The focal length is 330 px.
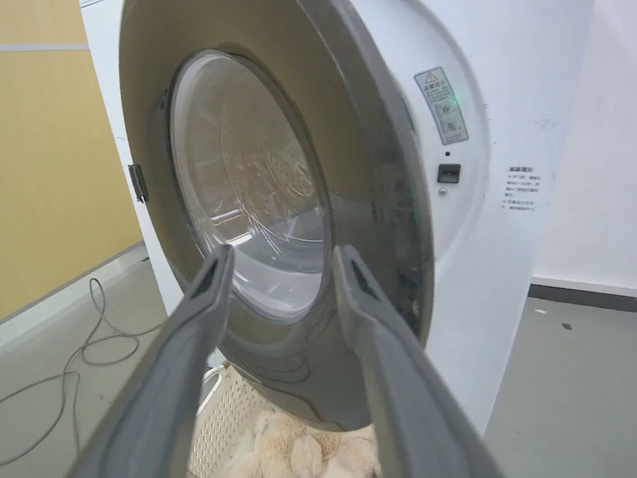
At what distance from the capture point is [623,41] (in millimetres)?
637

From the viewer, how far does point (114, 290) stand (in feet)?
3.50

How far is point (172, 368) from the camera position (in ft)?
0.22

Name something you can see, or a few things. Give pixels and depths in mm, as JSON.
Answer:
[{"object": "latch socket", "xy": [448, 173], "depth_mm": 385}]

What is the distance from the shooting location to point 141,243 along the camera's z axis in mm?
1234

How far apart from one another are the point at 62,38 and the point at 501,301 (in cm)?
125.0

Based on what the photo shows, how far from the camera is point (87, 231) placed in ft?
3.34

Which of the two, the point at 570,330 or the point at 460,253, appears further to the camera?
the point at 570,330

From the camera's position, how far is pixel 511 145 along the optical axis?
338 mm

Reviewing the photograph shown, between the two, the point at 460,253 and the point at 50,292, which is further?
the point at 50,292

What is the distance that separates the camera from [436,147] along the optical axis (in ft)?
1.24

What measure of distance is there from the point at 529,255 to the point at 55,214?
1.17 meters

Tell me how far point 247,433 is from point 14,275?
2.697ft

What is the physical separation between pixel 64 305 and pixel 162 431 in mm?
1244

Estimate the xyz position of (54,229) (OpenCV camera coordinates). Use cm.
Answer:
(-81.9, -3.0, 91.6)

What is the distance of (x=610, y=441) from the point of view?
1.933 ft

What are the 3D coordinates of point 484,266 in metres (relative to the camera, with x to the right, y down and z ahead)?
(0.191, 0.032, 0.404)

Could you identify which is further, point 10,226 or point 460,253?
point 10,226
